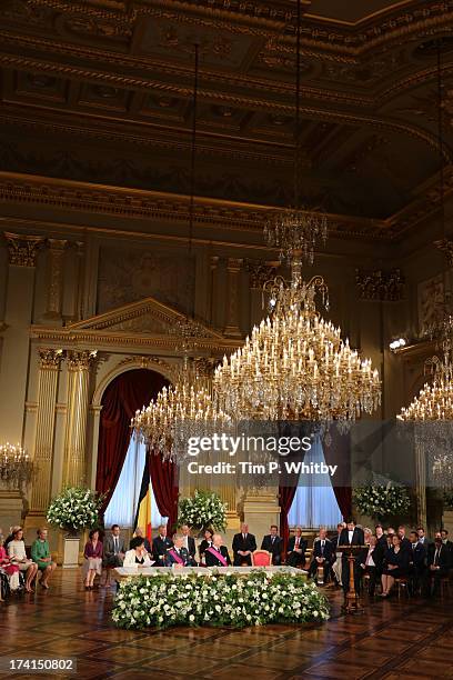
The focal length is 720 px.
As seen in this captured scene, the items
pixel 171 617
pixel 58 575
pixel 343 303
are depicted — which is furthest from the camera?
pixel 343 303

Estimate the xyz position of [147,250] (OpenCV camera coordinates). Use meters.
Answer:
(-1.67, -1.88, 15.23)

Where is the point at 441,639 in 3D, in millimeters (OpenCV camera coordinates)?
(2260, 3147, 7617)

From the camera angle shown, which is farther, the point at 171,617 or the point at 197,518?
the point at 197,518

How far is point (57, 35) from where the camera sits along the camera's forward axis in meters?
10.7

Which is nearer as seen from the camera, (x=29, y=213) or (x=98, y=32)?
(x=98, y=32)

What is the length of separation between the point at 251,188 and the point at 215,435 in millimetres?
5554

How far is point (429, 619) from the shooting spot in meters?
8.90

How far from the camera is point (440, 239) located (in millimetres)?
14789

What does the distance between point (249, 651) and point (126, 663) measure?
1.26 metres

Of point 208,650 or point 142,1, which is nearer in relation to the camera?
point 208,650

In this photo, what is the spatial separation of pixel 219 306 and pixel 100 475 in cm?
427

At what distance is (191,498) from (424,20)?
909 cm

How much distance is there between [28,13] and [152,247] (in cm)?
582

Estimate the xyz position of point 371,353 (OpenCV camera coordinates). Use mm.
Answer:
(3191, 306, 15953)

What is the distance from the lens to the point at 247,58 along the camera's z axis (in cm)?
1095

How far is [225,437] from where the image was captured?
14891mm

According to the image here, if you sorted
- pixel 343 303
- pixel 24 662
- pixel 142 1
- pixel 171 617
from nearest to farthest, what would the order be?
pixel 24 662
pixel 171 617
pixel 142 1
pixel 343 303

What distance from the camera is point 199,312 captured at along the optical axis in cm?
1520

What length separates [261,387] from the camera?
8172 mm

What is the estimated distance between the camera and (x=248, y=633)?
779 cm

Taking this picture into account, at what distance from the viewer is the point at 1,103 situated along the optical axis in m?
14.0

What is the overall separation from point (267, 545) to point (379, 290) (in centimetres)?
675
